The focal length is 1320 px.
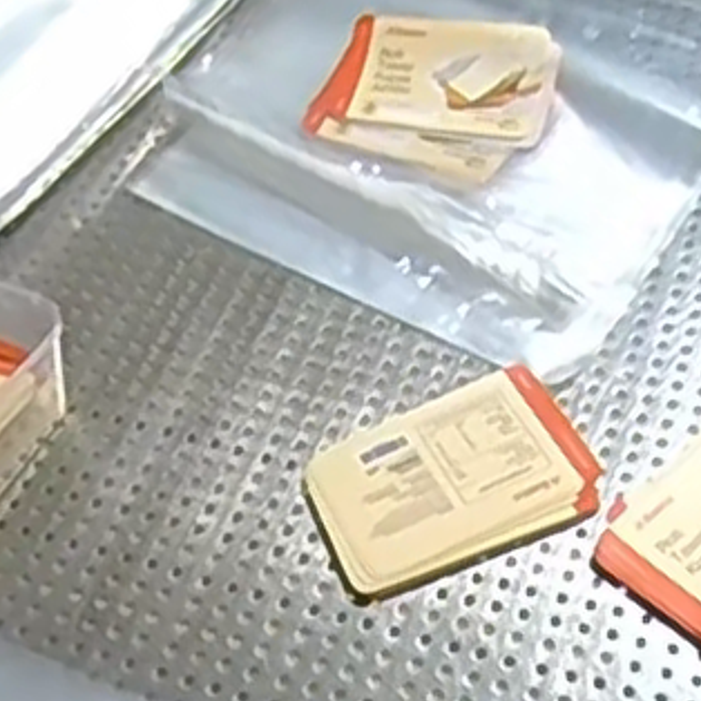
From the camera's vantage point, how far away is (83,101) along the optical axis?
820 millimetres

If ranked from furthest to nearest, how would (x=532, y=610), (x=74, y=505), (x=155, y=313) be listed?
(x=155, y=313) → (x=74, y=505) → (x=532, y=610)

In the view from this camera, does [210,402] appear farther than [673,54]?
No

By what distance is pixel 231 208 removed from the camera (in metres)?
0.80

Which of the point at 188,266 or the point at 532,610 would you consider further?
the point at 188,266

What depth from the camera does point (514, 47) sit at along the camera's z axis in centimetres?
83.6

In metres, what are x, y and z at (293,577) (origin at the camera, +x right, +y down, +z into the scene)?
(-0.028, 0.112, 0.649)

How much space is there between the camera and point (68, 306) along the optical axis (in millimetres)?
770

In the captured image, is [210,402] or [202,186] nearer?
[210,402]

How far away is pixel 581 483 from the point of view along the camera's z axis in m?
0.66

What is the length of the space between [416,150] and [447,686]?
0.35 meters

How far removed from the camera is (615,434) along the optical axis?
0.69 m

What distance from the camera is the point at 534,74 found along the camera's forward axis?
82.9cm

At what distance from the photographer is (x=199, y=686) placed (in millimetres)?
610

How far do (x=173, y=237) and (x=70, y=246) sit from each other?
62mm

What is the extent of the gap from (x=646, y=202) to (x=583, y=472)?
0.20 metres

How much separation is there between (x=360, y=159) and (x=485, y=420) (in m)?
0.20

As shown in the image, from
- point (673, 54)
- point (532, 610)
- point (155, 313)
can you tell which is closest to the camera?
point (532, 610)

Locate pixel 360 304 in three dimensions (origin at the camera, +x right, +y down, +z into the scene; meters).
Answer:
(0.006, -0.026, 0.760)

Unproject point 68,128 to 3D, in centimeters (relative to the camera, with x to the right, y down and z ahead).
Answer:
(-16.9, -13.3, 81.3)

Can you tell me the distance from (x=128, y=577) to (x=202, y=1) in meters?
0.41

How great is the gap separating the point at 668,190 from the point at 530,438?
7.93 inches

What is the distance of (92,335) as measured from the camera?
758 mm
